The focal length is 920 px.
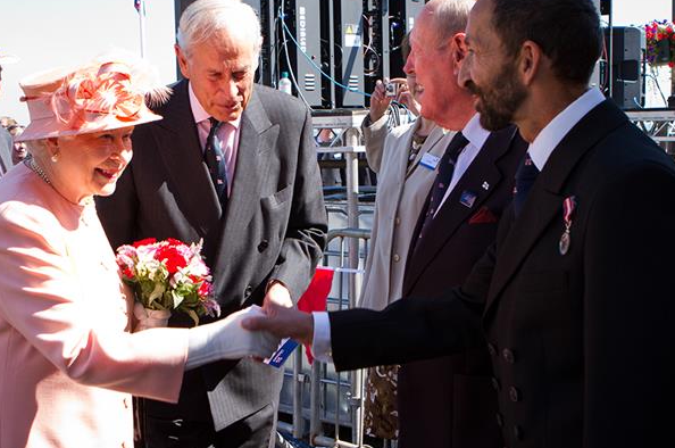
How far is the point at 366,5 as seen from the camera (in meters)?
15.1

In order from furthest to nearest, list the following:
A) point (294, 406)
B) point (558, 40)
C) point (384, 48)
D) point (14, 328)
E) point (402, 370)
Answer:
point (384, 48), point (294, 406), point (402, 370), point (14, 328), point (558, 40)

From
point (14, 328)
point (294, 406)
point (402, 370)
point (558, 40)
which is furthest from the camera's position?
point (294, 406)

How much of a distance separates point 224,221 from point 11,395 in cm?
110

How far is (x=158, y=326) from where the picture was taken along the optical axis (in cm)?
277

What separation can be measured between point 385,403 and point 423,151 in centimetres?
94

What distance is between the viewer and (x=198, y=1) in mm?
3197

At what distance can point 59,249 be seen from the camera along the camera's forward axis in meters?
2.36

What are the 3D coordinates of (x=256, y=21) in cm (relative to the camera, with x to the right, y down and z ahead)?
(-29, -72, 328)

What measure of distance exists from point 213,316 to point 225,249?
240mm

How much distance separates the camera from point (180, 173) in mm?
3259

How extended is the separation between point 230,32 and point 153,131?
463 mm

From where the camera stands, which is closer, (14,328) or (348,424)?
(14,328)

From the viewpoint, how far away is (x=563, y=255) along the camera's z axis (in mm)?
1818

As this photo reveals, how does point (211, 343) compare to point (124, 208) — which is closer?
point (211, 343)

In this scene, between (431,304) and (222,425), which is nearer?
(431,304)

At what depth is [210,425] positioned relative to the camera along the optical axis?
328 cm

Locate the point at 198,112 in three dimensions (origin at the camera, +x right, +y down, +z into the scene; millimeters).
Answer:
(-501, -403, 3327)

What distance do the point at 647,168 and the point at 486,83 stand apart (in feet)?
1.61

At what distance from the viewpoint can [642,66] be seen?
19782 millimetres

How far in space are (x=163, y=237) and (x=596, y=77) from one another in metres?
17.3

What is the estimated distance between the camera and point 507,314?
1.97 m

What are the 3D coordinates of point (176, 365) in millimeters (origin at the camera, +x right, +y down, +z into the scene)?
(-420, 369, 2394)
